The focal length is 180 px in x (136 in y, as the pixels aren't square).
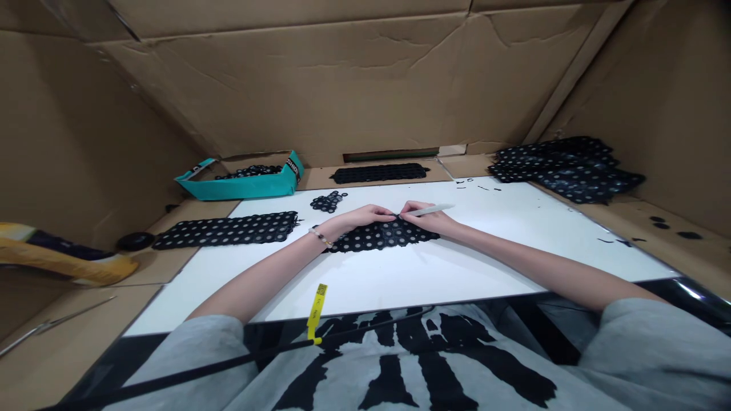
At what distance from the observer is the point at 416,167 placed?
62.1 cm

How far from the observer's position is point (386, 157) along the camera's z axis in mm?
716

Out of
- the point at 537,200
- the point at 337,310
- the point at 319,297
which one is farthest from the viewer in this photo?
the point at 537,200

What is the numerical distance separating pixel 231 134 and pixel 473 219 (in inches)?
29.25

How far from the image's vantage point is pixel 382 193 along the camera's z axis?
0.54m

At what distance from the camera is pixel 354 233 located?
410mm

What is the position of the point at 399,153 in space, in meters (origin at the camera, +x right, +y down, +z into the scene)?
(0.104, -0.250, 0.701)

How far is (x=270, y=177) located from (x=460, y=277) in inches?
20.26

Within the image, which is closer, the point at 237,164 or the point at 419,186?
the point at 419,186

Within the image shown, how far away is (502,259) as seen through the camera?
31.3 centimetres

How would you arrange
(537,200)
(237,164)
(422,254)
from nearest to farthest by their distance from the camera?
(422,254), (537,200), (237,164)

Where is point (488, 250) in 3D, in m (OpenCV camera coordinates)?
(0.201, 0.109, 0.317)

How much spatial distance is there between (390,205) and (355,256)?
0.20 meters

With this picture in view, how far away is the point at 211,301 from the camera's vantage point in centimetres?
24.4

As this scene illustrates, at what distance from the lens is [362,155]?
689mm

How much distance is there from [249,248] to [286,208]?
0.516ft

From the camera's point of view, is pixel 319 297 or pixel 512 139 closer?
pixel 319 297

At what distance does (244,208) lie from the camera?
0.52m

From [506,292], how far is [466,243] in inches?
4.26

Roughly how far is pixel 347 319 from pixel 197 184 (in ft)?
1.85

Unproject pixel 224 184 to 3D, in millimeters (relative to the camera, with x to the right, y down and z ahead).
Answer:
(-388, -66, 485)

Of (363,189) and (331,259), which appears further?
(363,189)

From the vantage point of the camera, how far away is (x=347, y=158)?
0.70 metres
